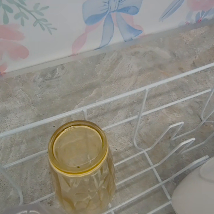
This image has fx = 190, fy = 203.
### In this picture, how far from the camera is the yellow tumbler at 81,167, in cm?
18.0 cm

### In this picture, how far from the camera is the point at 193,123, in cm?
35.6 cm

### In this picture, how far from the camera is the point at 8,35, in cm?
36.5 cm

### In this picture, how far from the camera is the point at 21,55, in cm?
40.3 cm

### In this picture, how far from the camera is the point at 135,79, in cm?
40.7 cm

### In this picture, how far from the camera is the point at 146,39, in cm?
49.1 cm

